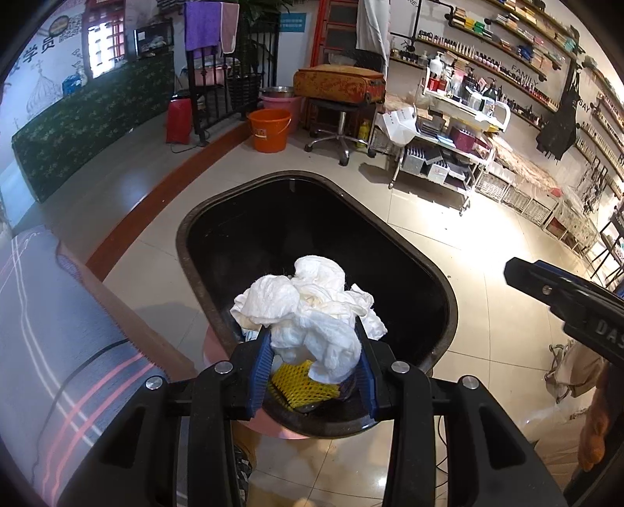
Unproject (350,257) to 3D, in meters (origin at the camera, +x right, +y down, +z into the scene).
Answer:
(0.049, -0.007, 0.315)

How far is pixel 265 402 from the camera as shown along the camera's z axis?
0.454 feet

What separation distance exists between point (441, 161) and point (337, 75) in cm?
75.3

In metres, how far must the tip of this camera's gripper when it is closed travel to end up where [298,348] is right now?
0.03

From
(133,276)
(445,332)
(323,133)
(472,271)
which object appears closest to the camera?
(445,332)

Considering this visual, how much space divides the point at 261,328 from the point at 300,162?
1480 mm

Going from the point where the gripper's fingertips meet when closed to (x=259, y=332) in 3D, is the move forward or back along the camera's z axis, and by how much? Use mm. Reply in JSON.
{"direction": "back", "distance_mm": 31}

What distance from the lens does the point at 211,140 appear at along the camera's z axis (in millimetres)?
1310

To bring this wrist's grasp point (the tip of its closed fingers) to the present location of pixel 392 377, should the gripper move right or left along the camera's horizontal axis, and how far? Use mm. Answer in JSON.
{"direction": "right", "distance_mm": 26}

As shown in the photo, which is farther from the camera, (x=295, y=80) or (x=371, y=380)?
(x=295, y=80)

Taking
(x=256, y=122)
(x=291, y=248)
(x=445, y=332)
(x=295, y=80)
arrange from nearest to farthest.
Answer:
1. (x=445, y=332)
2. (x=291, y=248)
3. (x=295, y=80)
4. (x=256, y=122)

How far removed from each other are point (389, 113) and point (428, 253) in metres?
0.74

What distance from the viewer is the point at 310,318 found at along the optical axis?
0.10 metres

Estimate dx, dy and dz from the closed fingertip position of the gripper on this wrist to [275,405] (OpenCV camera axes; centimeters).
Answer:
(-2.5, 6.0, 0.8)

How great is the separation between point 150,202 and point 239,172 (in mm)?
562

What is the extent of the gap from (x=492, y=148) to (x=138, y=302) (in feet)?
6.22

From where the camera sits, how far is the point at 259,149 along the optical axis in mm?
1469

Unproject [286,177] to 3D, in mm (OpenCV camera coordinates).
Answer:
(-36, -114, 308)

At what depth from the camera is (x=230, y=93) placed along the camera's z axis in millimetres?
1408

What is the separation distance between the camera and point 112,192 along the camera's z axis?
38.05 inches

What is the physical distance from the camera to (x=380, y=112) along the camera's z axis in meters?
1.37

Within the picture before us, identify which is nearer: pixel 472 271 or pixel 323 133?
pixel 472 271

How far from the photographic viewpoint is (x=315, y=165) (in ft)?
4.63

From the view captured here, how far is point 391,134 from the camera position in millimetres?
1060

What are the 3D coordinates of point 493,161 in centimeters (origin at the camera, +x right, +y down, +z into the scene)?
(132.1, -74.2, 126.5)

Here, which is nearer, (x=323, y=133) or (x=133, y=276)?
(x=133, y=276)

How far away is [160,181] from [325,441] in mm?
1361
